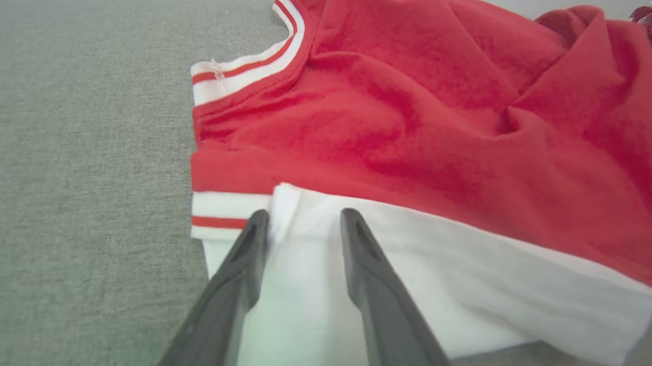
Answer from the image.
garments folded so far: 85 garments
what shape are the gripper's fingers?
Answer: they're long and narrow, tapering toward rounded tips.
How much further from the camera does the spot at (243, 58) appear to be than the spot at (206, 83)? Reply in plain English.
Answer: The camera's distance to the spot at (243, 58) is greater than its distance to the spot at (206, 83) by 2.6 centimetres.
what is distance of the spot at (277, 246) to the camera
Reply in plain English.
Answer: In this image, the depth of the spot at (277, 246) is roughly 11.2 centimetres.
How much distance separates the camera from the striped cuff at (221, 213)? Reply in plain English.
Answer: The distance from the camera to the striped cuff at (221, 213) comes out to 11.7 centimetres.
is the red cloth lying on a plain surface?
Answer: yes, it is
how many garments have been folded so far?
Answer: 85 garments
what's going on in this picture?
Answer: a gripper with two dark fingers is reaching over a red garment with striped trim and some white cloth, laid on a grey-green surface.
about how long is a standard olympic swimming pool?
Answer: an olympic swimming pool is 50 metres long.
